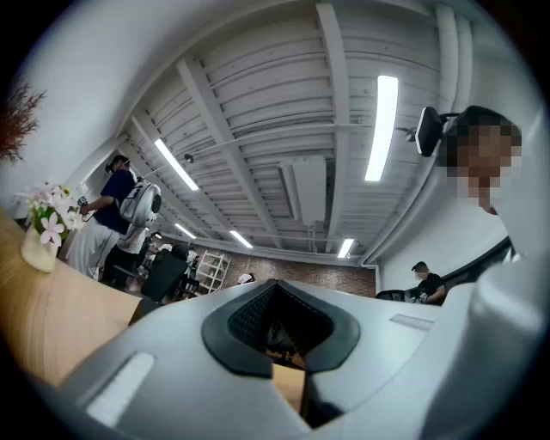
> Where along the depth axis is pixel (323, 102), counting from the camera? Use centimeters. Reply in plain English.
In camera coordinates, pixel (323, 102) has a depth of 120.9 centimeters.
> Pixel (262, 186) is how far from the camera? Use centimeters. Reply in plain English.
Pixel (262, 186) appears at a camera distance of 265.7 centimeters.
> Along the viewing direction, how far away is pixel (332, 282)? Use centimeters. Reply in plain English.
The range from the camera to pixel (332, 282) is 391.9 centimeters.
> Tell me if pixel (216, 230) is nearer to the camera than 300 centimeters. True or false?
False
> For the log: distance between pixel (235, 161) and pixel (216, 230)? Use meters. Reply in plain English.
The distance separating pixel (235, 161) and pixel (216, 230) is roughly 3.425 meters.
